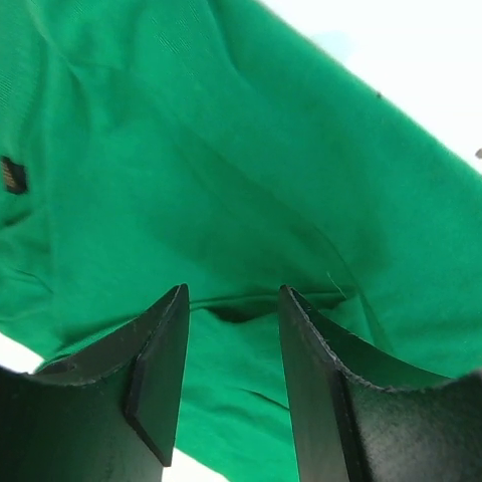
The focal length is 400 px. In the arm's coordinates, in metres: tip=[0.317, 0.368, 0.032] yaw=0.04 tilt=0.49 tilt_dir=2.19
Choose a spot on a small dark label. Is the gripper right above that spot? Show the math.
Small dark label: pixel (14, 176)
Spot straight below the gripper: (243, 273)
Offset right in the picture ≈ -0.103 m
Offset up in the picture ≈ 0.034 m
Picture right, in the arm's axes = (cos(yaw), sin(yaw)) = (cos(0.04), sin(0.04)) = (0.999, 0.040)
Picture up, in the arm's axes = (-sin(yaw), cos(yaw)) = (-0.040, 0.999)
Move = offset right × picture right + offset up × picture up = -0.103 × (0.999, 0.040) + 0.034 × (-0.040, 0.999) = (-0.104, 0.030) m
Goal = tip + move = (0.317, 0.368) + (-0.104, 0.030) = (0.213, 0.398) m
Distance to move = √((-0.104)² + 0.030²) = 0.108 m
Lined up (within 0.02 m)? 0.108 ≥ 0.02, so no
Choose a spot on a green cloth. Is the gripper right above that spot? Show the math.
Green cloth: pixel (198, 150)
Spot straight below the gripper: (243, 273)
Offset right in the picture ≈ -0.016 m
Offset up in the picture ≈ 0.051 m
Picture right, in the arm's axes = (cos(yaw), sin(yaw)) = (cos(0.04), sin(0.04)) = (0.999, 0.040)
Picture up, in the arm's axes = (-sin(yaw), cos(yaw)) = (-0.040, 0.999)
Move = offset right × picture right + offset up × picture up = -0.016 × (0.999, 0.040) + 0.051 × (-0.040, 0.999) = (-0.018, 0.050) m
Goal = tip + move = (0.317, 0.368) + (-0.018, 0.050) = (0.299, 0.418) m
Distance to move = √((-0.018)² + 0.050²) = 0.053 m
Lined up (within 0.02 m)? 0.053 ≥ 0.02, so no
